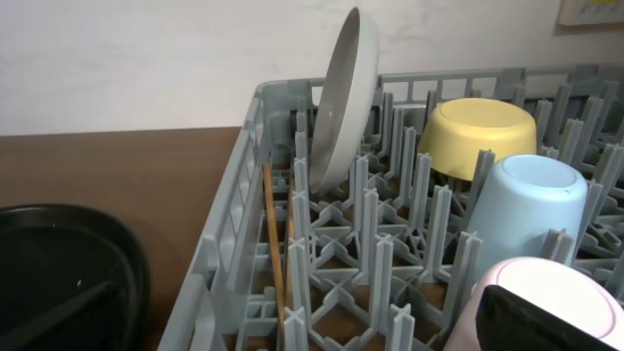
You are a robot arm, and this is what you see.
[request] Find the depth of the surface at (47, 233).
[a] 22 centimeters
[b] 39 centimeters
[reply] b
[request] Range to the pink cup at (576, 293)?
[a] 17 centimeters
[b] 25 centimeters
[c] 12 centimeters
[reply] a
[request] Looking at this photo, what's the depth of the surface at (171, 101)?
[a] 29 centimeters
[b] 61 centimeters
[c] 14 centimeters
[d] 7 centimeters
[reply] b
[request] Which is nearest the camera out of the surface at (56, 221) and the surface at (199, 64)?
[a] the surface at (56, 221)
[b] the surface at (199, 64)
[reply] a
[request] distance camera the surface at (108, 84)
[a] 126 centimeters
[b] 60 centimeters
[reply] b
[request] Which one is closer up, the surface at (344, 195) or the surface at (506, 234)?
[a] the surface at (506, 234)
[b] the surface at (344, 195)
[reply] a
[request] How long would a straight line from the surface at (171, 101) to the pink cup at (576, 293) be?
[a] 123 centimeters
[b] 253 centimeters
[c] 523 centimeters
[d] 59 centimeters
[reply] d
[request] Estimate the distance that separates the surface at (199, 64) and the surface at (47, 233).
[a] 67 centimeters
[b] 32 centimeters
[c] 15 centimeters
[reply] b
